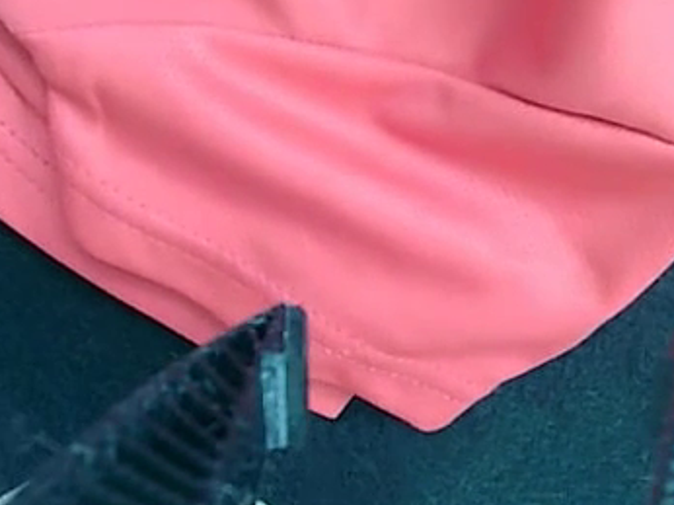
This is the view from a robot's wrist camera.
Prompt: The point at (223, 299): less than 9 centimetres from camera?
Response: nope

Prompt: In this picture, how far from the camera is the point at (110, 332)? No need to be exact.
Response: about 21 centimetres

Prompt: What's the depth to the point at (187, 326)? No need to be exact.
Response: about 19 centimetres

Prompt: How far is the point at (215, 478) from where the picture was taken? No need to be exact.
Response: about 10 centimetres

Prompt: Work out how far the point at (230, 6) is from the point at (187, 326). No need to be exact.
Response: about 7 centimetres

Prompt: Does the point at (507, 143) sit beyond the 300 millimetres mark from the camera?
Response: nope

